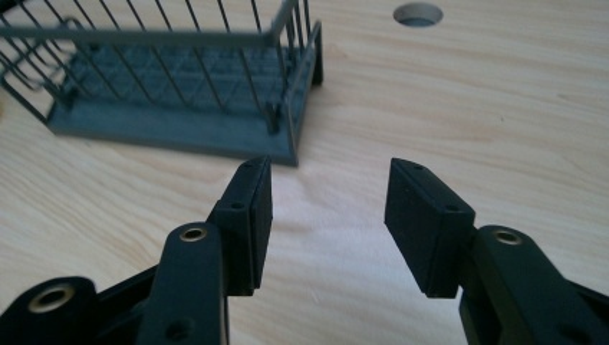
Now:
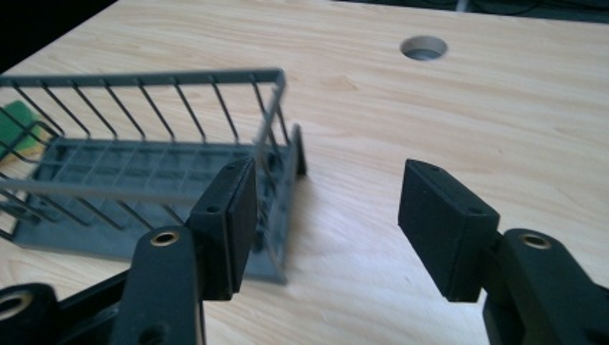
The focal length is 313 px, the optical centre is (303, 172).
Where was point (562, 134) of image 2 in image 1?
[566, 101]
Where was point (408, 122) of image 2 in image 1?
[403, 91]
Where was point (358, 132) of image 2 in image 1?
[349, 102]
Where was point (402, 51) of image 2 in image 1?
[396, 18]
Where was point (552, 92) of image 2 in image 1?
[554, 59]
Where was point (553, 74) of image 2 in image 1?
[555, 40]
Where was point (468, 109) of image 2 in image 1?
[467, 77]
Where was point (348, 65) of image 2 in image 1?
[338, 32]
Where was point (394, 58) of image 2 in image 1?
[387, 25]
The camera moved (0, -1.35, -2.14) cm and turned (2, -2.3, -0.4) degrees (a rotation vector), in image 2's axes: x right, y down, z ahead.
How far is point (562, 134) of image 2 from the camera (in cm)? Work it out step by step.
Same point in image 1: (566, 101)
Lens distortion: small
Without the rotation = (566, 101) rotated by (-2, 2.3, 0.4) degrees = (587, 112)
Disparity in x = 587 - 562 = 25 px
Pixels from centre = 587 - 303 = 284 px
Depth = (focal length × move right - pixels from centre × move ahead) / disparity = (313 × 0 - 284 × (-2.14)) / 25 = (0 - (-607.76)) / 25 = 607.76 / 25 = 24.3 cm
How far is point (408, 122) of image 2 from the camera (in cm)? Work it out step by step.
Same point in image 1: (403, 91)
Lens distortion: small
Without the rotation = (403, 91) rotated by (-2, 2.3, 0.4) degrees = (417, 102)
Disparity in y = 102 - 122 = -20 px
Pixels from centre = 102 - 172 = -70 px
Depth = (focal length × move down - pixels from centre × move ahead) / disparity = (313 × (-1.35) - (-70) × (-2.14)) / (-20) = (-422.55 - 149.8) / (-20) = -572.35 / (-20) = 28.6 cm
